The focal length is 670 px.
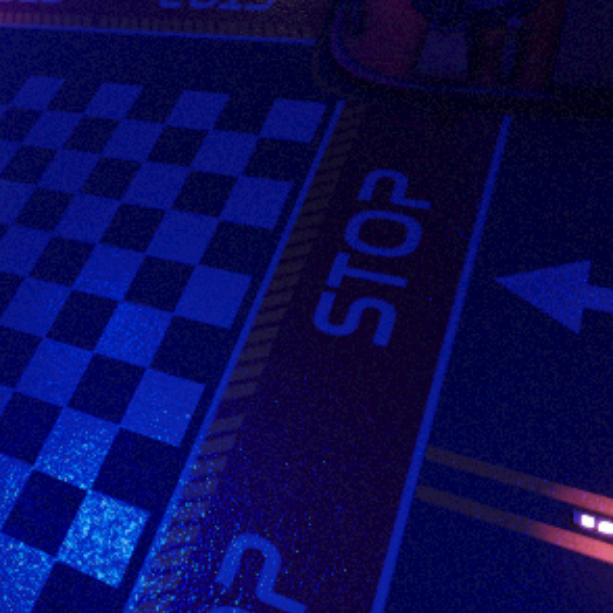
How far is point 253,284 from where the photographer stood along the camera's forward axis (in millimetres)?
9745

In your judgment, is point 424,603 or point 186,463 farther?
point 186,463

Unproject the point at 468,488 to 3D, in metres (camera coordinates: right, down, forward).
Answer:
(1.73, 2.05, 8.01)

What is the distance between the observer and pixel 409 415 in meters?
8.51

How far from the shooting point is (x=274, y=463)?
8.32m

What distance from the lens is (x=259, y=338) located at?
9259 mm

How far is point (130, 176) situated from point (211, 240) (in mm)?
2211

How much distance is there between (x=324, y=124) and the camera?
11.3 metres

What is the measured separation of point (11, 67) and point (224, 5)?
4.70m

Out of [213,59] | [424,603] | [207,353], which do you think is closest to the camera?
[424,603]

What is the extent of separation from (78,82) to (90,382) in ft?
22.4

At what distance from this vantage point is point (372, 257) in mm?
9792

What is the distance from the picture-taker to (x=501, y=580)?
24.6ft

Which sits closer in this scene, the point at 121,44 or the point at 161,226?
the point at 161,226

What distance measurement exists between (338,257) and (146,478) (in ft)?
13.4

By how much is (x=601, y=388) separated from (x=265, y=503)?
4118 millimetres

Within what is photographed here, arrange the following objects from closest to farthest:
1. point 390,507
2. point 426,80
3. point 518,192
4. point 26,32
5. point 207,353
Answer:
point 390,507 → point 207,353 → point 518,192 → point 426,80 → point 26,32

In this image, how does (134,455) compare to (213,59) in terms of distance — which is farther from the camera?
(213,59)

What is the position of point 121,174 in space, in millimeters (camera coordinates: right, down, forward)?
(-3253, -2320, 11246)

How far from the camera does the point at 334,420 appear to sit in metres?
8.56

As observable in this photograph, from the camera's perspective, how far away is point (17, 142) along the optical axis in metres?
12.0

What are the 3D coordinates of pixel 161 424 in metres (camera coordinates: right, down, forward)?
(-1.96, 1.57, 8.71)

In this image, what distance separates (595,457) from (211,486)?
433 cm
